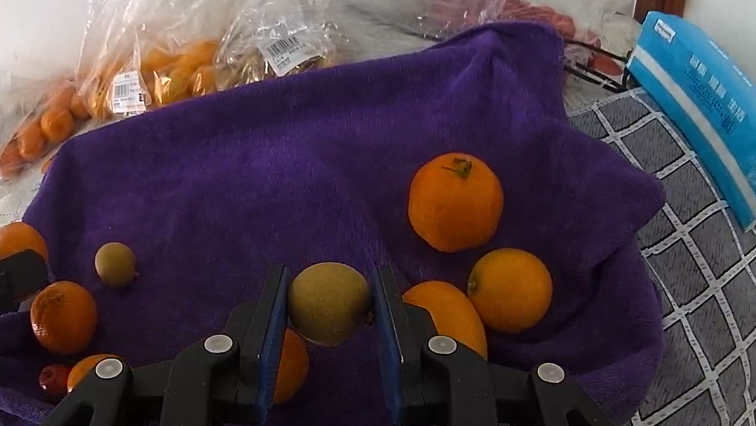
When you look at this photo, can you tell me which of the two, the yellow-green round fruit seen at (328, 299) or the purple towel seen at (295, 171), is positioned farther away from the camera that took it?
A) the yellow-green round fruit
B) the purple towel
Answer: B) the purple towel
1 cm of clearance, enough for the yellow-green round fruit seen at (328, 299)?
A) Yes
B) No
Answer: B) No
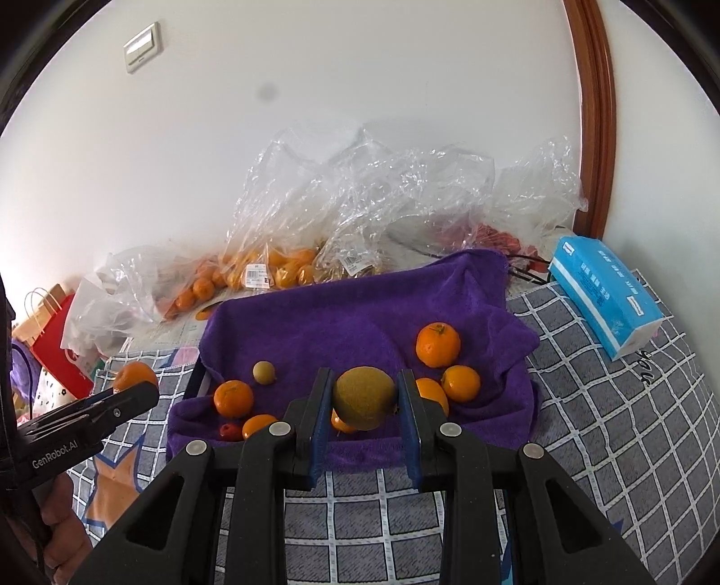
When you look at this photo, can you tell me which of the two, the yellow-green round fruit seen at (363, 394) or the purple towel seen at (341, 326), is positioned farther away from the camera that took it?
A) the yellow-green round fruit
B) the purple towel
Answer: B) the purple towel
